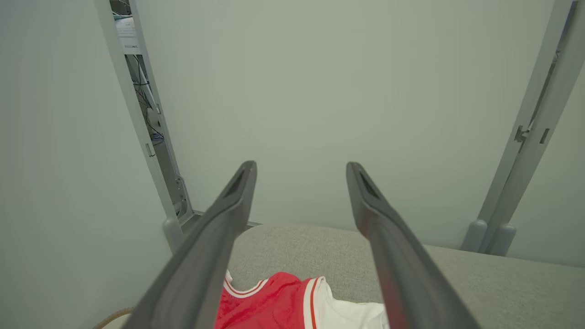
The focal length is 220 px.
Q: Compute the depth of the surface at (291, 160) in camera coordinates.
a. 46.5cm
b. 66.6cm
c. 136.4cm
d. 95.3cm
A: b
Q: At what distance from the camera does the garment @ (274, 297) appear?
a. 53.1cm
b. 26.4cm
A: b
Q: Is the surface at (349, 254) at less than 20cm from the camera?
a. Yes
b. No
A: b
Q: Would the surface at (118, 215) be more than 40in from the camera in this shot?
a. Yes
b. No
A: b
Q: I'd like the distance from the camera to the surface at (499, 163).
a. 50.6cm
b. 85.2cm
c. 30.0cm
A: a
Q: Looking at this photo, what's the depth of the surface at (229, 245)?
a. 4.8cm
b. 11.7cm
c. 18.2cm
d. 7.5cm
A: d
